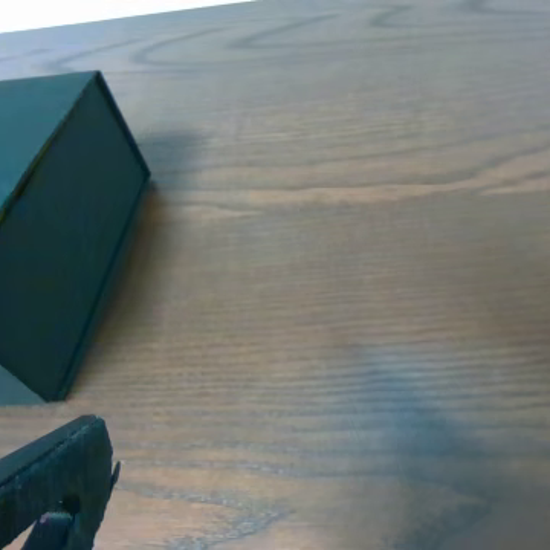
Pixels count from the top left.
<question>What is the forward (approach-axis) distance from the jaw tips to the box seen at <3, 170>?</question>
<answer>0.160 meters.</answer>
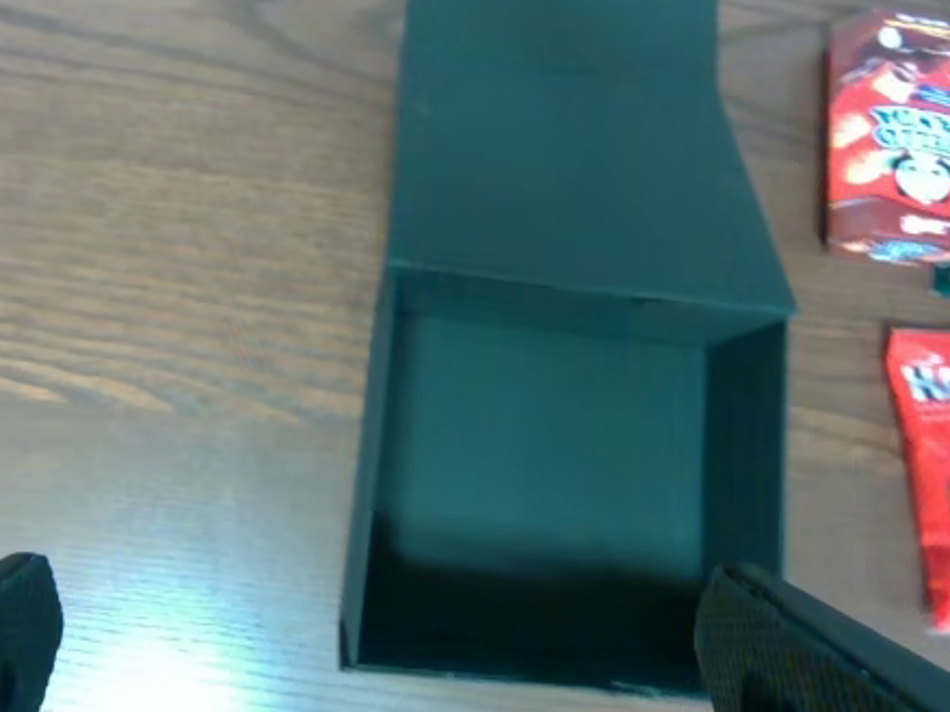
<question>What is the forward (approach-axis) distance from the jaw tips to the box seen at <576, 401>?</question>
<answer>0.279 meters.</answer>
